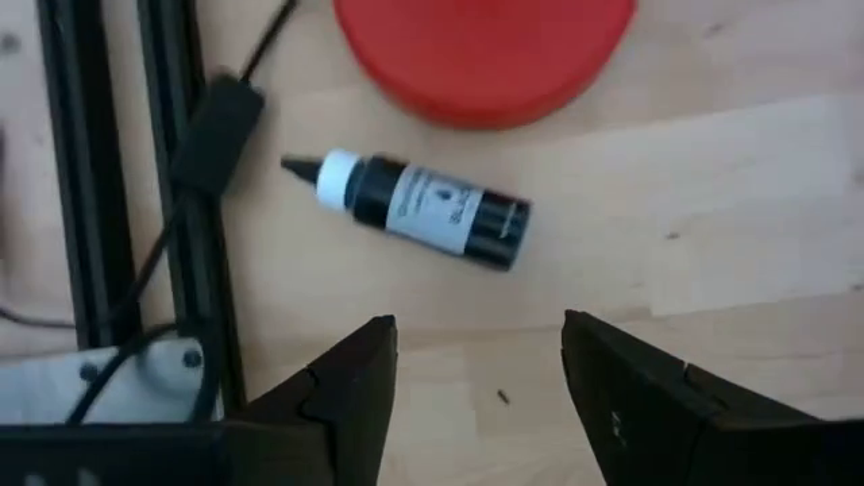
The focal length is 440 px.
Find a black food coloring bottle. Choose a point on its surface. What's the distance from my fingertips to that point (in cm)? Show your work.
Where the fingertips would meet: at (476, 323), depth ≈ 11.0 cm
Black food coloring bottle: at (425, 209), depth ≈ 18.6 cm
Ahead = object depth - fingertip depth = 18.6 - 11.0 = 7.6 cm
Right of the fingertips ≈ -1.4 cm
Down from the fingertips ≈ -3.5 cm
Straight-line distance = √(ahead² + right² + down²) = √(7.6² + (-1.4)² + (-3.5)²) = 8.5 cm
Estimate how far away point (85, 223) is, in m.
0.21
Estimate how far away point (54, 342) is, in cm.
21.4
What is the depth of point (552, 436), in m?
0.21
